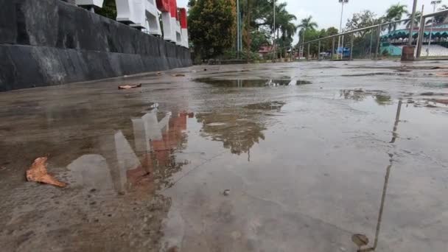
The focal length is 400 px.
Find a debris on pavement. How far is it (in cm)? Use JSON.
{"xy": [42, 173], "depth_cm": 119.5}
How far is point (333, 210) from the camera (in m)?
1.06
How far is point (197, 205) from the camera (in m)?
1.09
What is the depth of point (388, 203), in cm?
107.8
